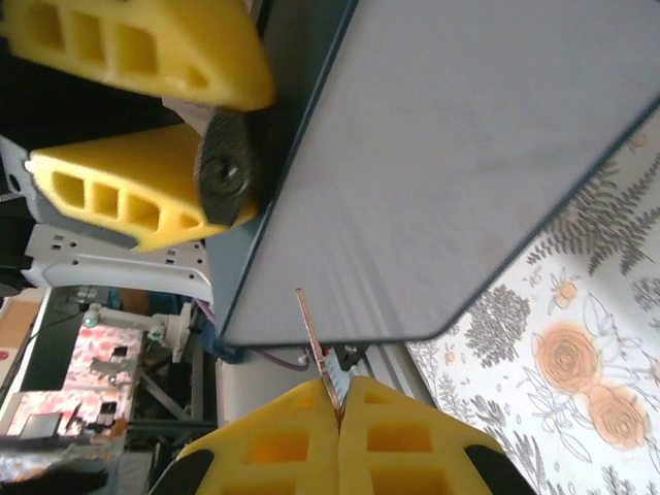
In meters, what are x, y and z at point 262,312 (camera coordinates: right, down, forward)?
(-0.027, 0.026, 0.156)

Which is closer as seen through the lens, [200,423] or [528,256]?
[528,256]

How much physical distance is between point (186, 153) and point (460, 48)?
0.10 metres

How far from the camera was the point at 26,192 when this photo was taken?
0.12 m

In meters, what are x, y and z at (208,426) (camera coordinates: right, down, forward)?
(-1.028, 1.483, 3.312)

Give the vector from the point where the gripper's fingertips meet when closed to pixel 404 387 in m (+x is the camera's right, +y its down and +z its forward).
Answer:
(0.067, 0.097, 0.287)

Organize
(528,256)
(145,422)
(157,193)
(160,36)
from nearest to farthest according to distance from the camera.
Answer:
(160,36) → (157,193) → (528,256) → (145,422)

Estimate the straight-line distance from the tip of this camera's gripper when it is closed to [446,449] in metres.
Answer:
0.04

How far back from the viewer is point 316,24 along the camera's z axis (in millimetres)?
108

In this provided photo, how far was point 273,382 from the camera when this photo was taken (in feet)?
2.18

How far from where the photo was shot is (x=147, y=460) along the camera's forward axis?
2.39 m

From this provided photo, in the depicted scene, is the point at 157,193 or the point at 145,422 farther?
the point at 145,422

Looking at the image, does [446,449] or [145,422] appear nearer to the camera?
[446,449]

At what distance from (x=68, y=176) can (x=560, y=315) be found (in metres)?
0.28

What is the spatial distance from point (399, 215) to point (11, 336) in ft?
16.43

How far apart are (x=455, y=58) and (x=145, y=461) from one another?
2.87m

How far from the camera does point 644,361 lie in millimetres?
214

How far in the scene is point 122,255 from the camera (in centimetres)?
39.9

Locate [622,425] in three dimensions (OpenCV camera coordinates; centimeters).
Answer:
(15.8, 9.7, 21.7)

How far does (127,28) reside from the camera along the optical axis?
9.2 cm

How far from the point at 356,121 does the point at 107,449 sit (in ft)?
12.20

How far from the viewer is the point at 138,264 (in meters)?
0.41

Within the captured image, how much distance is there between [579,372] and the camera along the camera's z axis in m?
0.24

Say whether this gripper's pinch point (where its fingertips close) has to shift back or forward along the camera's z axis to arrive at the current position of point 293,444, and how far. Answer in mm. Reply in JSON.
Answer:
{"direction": "back", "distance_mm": 21}

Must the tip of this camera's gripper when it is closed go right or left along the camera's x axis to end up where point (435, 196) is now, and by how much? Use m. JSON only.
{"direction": "right", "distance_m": 0.035}

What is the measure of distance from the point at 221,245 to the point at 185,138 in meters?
0.04

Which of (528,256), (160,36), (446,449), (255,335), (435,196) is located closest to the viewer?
(446,449)
